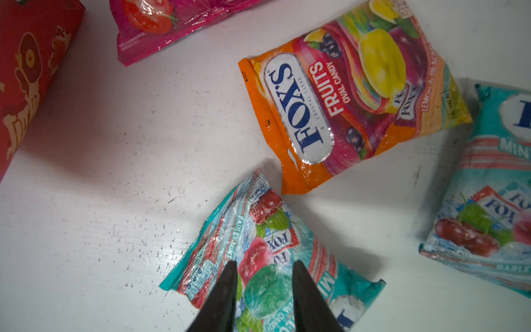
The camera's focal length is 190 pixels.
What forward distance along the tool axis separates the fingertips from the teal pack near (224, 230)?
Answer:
Approx. 6.1 cm.
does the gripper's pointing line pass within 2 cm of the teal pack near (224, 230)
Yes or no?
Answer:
No.
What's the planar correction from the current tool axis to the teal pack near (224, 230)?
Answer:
Left by 3.4 cm and down by 3.6 cm.
